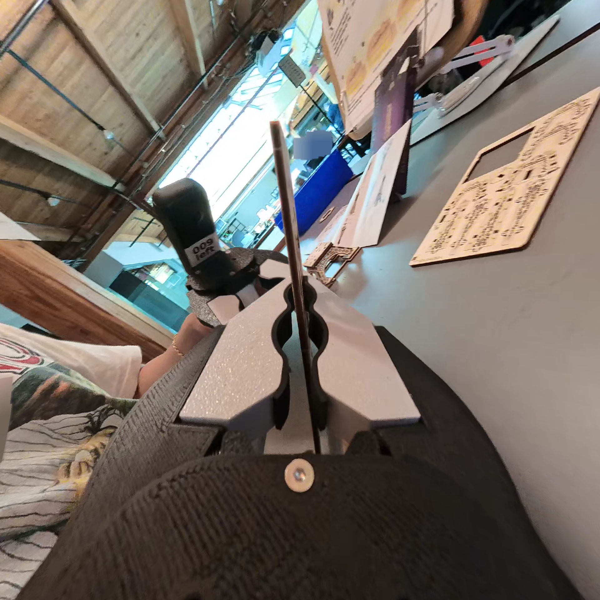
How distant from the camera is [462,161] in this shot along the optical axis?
0.969ft

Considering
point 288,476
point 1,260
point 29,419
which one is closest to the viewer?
point 288,476

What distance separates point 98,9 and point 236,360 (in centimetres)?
449.9

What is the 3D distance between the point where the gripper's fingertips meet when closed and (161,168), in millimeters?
6064

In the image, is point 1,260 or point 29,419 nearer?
point 29,419

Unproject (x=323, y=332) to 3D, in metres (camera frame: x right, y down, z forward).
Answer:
(0.009, 0.012, 0.093)

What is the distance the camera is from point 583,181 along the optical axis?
0.152 meters

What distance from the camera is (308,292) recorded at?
12.0 centimetres

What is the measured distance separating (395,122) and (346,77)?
249mm

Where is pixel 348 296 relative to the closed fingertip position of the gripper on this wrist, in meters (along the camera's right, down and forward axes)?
(0.057, 0.010, 0.141)

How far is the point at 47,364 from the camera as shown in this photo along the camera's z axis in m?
0.308

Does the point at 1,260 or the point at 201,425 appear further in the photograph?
the point at 1,260

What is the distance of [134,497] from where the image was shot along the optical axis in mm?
47

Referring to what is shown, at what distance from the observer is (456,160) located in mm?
308

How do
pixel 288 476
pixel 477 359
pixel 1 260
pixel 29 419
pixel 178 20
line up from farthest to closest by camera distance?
pixel 178 20
pixel 1 260
pixel 29 419
pixel 477 359
pixel 288 476

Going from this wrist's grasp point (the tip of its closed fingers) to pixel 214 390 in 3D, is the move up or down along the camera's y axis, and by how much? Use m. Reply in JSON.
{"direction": "down", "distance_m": 0.040}

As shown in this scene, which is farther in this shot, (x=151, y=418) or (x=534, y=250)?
(x=534, y=250)

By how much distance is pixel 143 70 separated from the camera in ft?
11.902

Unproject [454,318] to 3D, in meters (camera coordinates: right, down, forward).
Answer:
(0.097, 0.012, 0.159)

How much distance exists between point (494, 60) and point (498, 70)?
6.3 cm

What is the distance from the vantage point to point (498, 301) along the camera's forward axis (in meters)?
0.143

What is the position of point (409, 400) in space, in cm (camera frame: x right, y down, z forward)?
(3.0, 2.7, 6.8)

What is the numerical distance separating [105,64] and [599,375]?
4.363 m

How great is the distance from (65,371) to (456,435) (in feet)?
1.394

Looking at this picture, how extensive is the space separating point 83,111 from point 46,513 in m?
4.710

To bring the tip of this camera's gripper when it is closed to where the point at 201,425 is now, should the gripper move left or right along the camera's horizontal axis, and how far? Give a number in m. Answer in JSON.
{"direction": "left", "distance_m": 0.025}

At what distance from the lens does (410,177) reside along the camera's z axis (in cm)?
40.3
